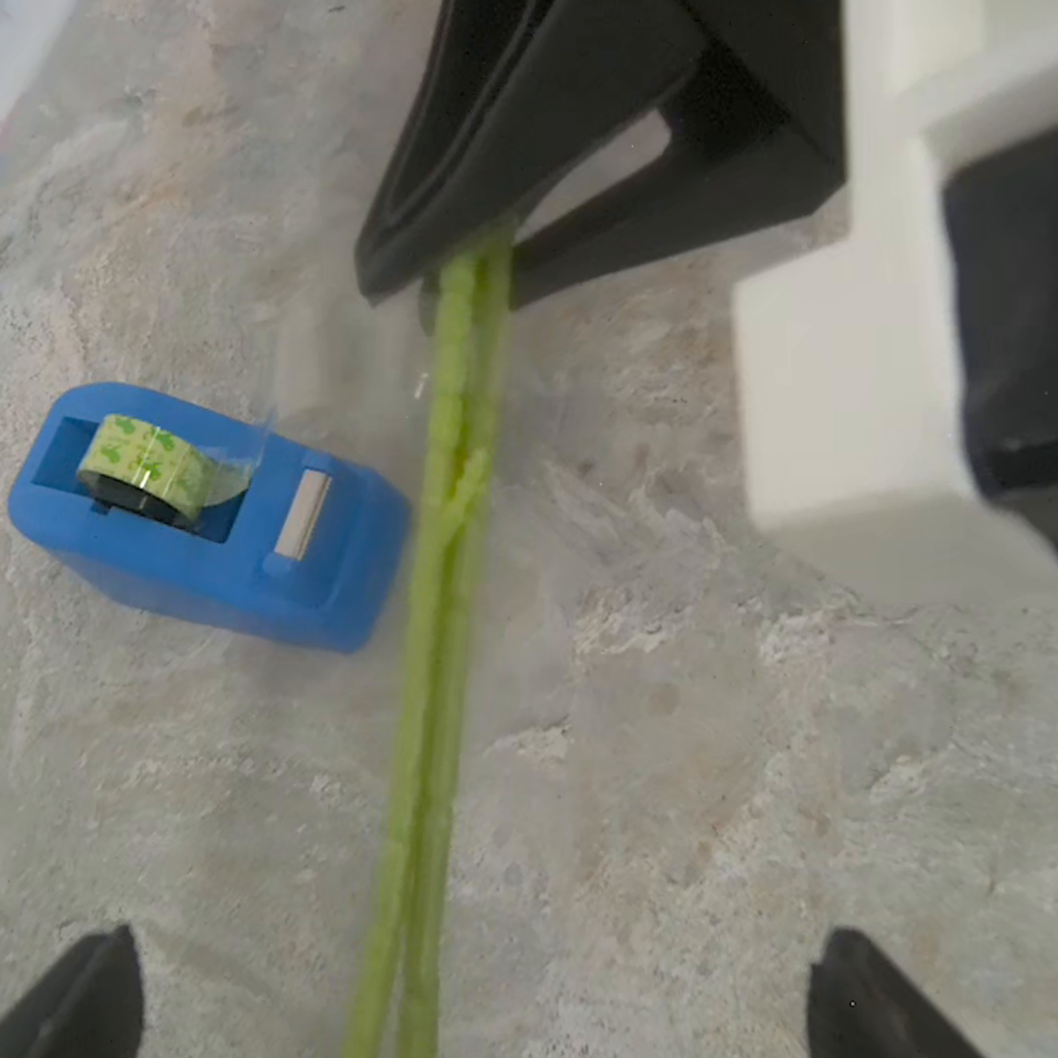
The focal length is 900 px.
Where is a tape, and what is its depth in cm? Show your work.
Pixel: (148, 473)
Edges: (90, 446), (217, 503)
Size in the image = sqrt((217 - 90)^2 + (503 - 446)^2) = 139 px
Physical size: about 3.9 cm
Distance from the camera = focal length * physical size / size in the image = 900 * 3.9 / 139 = 25.3 cm
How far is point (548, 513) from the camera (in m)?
0.279
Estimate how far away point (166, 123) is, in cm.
41.7
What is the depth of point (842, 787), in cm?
22.4
